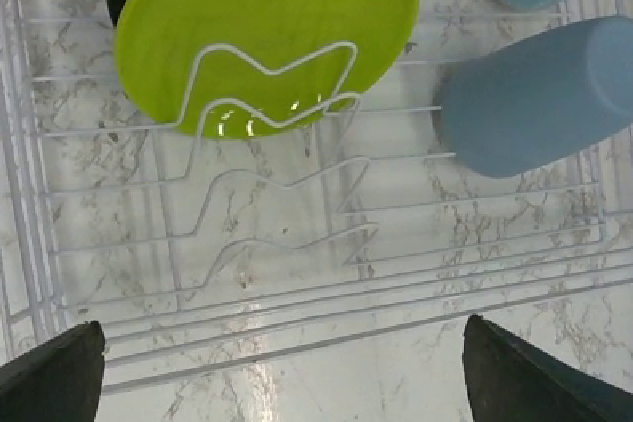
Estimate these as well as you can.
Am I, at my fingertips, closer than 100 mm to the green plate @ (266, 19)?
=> no
